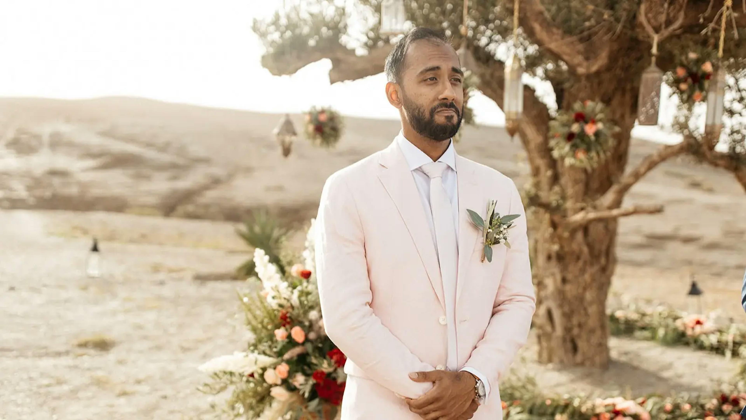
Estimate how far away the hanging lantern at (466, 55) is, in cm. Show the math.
Opposite edges: (462, 39), (473, 72)
Real span ≈ 27.1 cm
Span in pixels = √((473 - 462)² + (72 - 39)²) = 35 px
Focal length ≈ 650 px
Distance from the camera = focal length · real span / span in pixels = 650 · 27.1 / 35 = 503.3 cm
